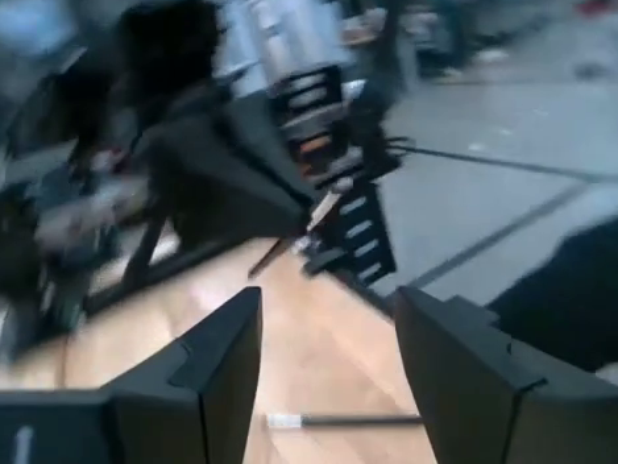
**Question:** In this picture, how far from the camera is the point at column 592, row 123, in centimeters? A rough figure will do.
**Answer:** The camera is 270cm from the point at column 592, row 123.

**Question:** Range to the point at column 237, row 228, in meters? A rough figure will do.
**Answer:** It's roughly 0.18m from the lens.

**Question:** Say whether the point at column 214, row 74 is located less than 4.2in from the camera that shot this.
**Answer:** No.

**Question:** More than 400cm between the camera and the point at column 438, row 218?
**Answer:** No.

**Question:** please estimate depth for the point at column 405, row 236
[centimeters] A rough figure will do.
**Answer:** 215cm or so.

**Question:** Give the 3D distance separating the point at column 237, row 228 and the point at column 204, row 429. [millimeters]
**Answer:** ~129mm

